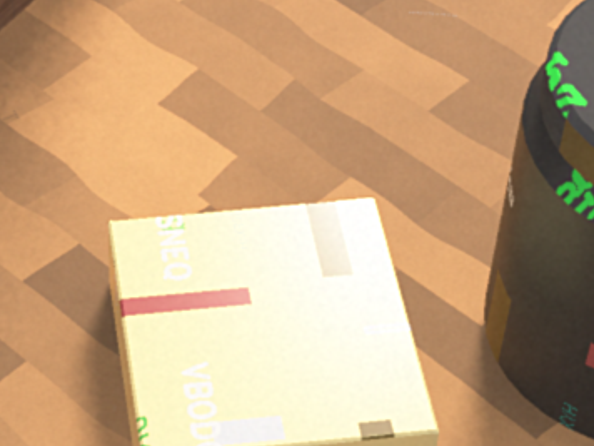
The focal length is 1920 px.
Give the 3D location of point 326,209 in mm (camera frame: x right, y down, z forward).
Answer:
(8, -4, 540)

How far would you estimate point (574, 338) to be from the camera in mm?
495

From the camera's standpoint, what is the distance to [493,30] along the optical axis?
2.086ft

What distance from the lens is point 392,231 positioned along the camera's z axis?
572 mm

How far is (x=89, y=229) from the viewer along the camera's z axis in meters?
0.57

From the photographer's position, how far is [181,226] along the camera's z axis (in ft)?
1.75

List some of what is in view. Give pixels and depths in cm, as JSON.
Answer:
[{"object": "box", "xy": [267, 359], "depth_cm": 50.2}]

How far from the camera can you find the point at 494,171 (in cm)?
59.2

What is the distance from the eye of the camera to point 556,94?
469 millimetres

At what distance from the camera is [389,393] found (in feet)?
1.63
